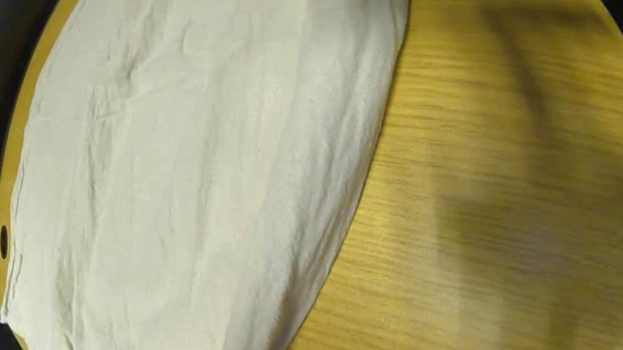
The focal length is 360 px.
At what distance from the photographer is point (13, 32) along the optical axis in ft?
1.32

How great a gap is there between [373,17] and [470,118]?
5.3 centimetres

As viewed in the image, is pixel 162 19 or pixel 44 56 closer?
pixel 162 19

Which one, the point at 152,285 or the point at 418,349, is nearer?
the point at 418,349

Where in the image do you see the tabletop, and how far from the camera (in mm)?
(499, 187), 91 mm

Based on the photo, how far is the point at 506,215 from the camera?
8.8 centimetres

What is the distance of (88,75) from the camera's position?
9.37 inches

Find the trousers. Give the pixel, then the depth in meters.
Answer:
[201, 141], 0.153 meters

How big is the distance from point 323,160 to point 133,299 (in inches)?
5.25

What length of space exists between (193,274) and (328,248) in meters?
0.07

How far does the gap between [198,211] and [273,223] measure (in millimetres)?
44

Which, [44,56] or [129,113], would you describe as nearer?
[129,113]

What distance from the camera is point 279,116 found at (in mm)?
132

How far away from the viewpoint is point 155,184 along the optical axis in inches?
6.48

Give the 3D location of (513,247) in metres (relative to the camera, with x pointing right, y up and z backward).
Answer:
(0.057, -0.018, -0.085)

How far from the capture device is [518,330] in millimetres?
78

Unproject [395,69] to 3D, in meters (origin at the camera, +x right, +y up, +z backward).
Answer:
(0.029, 0.041, -0.113)

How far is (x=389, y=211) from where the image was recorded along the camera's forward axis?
10.6 cm

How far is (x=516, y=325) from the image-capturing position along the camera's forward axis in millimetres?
79
